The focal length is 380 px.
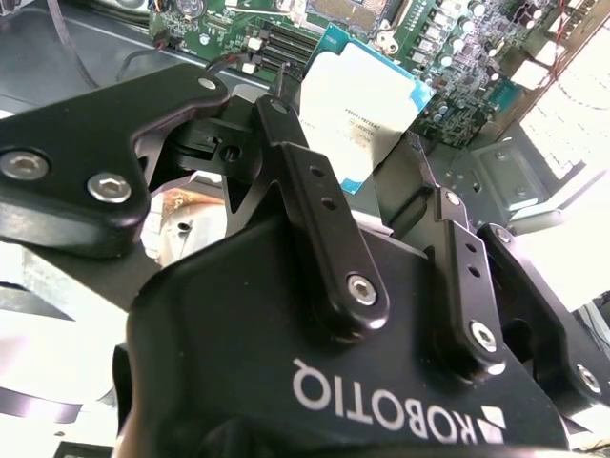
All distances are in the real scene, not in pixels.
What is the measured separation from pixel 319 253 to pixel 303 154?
0.094 ft

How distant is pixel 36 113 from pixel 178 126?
0.032 meters

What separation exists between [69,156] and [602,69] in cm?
32.4

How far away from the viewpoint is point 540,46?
0.925 feet

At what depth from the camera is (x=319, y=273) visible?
0.062 metres

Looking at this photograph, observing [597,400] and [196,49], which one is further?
[196,49]

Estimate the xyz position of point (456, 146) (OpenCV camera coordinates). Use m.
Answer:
(0.148, -0.080, 0.368)

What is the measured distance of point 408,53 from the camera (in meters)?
0.309

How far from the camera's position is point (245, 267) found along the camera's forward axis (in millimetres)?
62

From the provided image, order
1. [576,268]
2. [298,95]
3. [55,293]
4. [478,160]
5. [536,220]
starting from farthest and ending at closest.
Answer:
[478,160]
[576,268]
[536,220]
[298,95]
[55,293]

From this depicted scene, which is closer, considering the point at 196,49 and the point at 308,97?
the point at 308,97

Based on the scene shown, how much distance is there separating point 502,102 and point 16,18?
38.8cm

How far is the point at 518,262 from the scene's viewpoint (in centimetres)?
10.2

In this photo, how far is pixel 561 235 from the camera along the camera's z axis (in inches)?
9.92

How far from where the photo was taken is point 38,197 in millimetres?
55

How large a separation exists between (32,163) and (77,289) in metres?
0.021

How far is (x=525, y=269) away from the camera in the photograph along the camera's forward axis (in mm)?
101

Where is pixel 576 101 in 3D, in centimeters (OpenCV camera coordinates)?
(19.3, -9.0, 26.7)

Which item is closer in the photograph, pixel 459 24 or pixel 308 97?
pixel 308 97

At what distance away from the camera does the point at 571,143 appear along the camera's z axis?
0.856 feet

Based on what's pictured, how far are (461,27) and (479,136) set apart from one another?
0.103 meters

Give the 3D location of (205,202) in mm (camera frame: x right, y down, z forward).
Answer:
(-117, -30, 447)

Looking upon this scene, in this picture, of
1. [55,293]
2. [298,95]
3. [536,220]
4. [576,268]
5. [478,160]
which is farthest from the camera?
[478,160]
